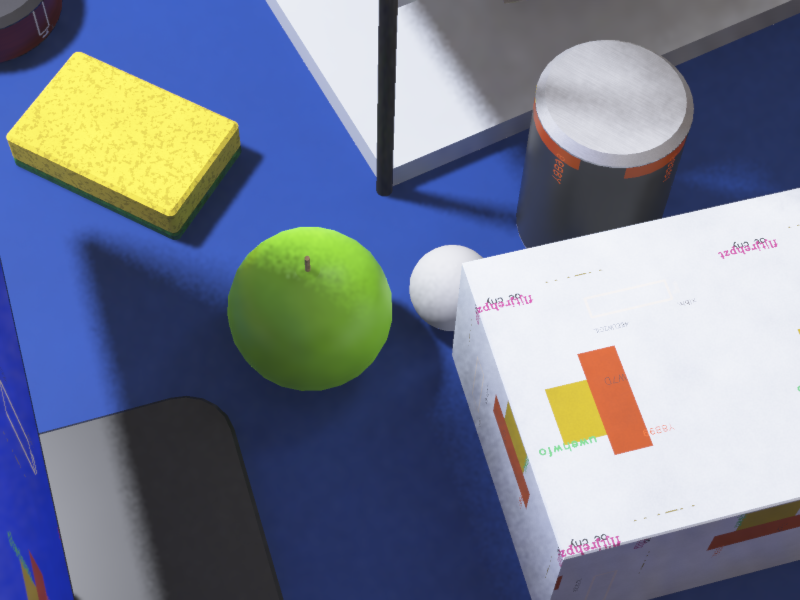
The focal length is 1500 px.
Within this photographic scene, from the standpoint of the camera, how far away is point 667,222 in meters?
0.688

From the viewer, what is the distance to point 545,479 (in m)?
0.623

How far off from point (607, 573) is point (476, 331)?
0.122 meters

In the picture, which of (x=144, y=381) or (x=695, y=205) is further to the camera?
(x=695, y=205)

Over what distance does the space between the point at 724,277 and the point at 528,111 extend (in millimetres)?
180

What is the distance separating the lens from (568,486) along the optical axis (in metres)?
0.622

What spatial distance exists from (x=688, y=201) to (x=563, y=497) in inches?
9.56

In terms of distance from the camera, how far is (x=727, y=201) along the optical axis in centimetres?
80.3

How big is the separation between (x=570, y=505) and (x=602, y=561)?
0.092ft

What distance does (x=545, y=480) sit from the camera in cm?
62.3

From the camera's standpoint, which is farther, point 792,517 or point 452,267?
point 452,267

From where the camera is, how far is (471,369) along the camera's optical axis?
70.9cm

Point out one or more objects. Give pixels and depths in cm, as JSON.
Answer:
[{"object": "can", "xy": [602, 142], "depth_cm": 68.4}]

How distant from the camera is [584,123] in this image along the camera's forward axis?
69.0 centimetres

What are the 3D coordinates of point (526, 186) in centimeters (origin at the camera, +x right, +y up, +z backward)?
(6.3, 5.6, -74.7)

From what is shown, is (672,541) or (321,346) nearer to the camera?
(672,541)

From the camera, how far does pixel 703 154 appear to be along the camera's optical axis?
32.19 inches

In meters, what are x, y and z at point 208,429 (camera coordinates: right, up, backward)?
(-0.092, -0.062, -0.718)
